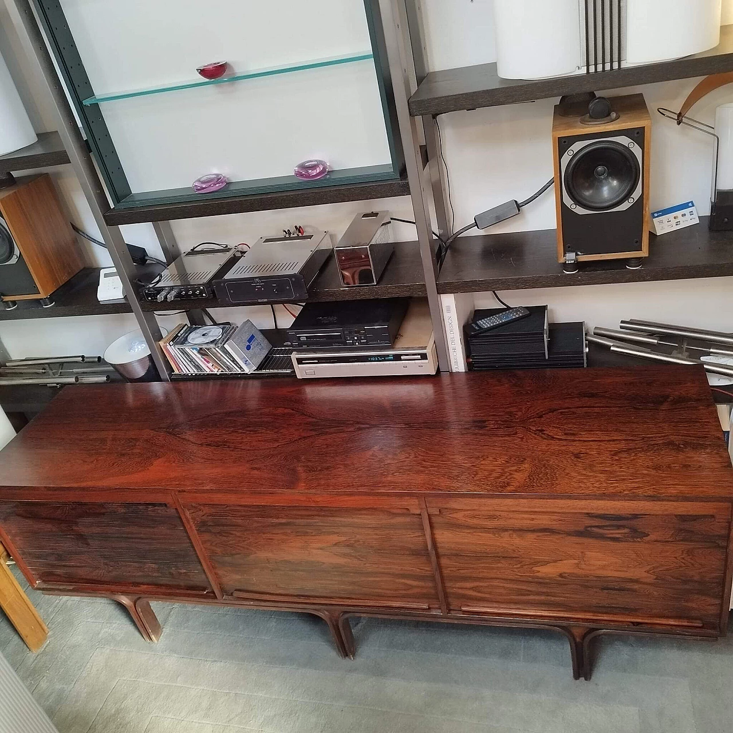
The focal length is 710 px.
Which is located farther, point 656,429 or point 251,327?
point 251,327

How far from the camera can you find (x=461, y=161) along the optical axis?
1806 millimetres

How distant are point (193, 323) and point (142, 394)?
1.04ft

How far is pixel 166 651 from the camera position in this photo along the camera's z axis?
204 cm

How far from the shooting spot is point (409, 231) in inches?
76.4

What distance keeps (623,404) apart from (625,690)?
0.69 meters

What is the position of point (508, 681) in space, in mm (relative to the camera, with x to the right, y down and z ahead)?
(352, 780, 1755)

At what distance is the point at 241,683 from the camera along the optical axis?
1896mm

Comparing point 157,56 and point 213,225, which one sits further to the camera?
point 213,225

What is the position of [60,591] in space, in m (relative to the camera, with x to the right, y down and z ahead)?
(-0.87, 0.64, 2.03)

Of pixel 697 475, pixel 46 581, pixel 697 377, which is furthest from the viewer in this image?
pixel 46 581

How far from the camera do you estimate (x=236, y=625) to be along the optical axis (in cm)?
206

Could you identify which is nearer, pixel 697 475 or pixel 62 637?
pixel 697 475

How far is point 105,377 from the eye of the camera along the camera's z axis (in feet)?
7.36

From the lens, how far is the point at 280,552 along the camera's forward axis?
172 cm

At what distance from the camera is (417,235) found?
1.76 m

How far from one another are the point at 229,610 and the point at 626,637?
1112mm

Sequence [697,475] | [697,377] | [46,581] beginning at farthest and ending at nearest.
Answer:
[46,581] → [697,377] → [697,475]

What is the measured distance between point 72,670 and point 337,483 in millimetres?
1105

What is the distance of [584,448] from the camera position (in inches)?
59.3

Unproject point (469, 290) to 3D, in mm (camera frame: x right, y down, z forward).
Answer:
(247, -182, 1703)

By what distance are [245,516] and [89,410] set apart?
0.67 m

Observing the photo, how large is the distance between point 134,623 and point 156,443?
0.68 m
